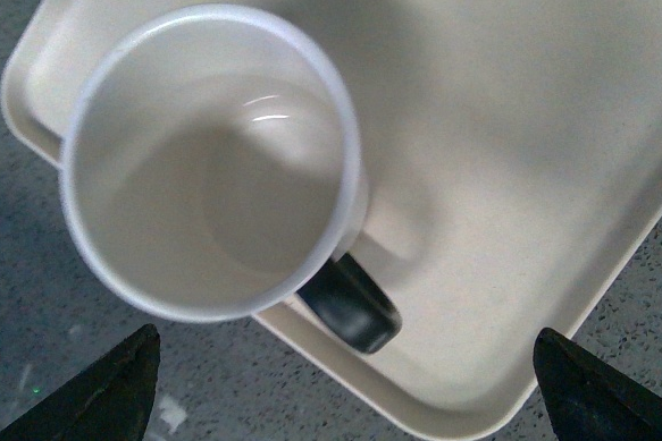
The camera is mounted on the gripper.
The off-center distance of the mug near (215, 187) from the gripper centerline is 2 inches left.
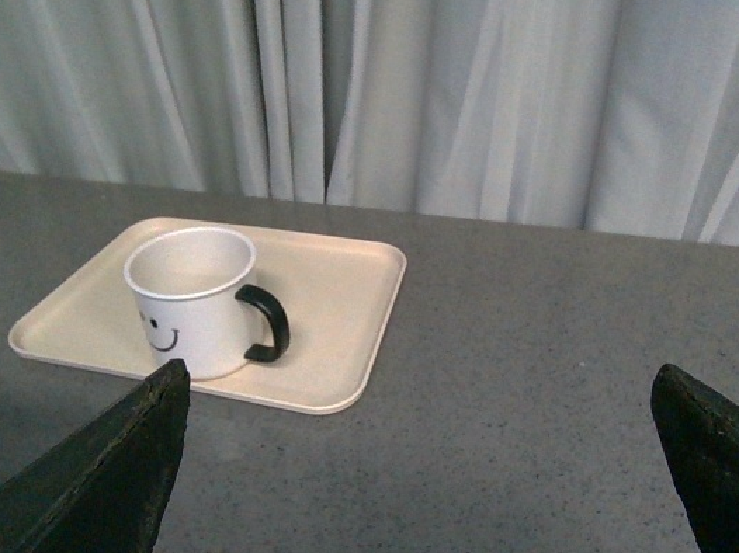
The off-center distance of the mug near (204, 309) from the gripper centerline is 5 inches left.
